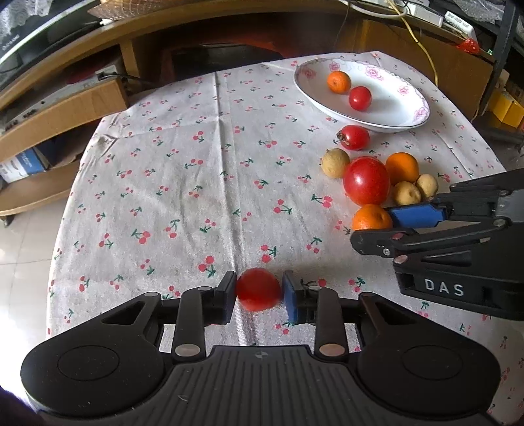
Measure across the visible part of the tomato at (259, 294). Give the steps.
Actual size ≈ 2.7 cm
Opposite edges: (253, 268), (263, 310)
Size in pixels = sqrt((263 - 253)^2 + (310 - 268)^2) = 43 px
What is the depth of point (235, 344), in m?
0.15
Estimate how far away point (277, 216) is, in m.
0.20
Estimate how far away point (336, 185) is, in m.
0.22
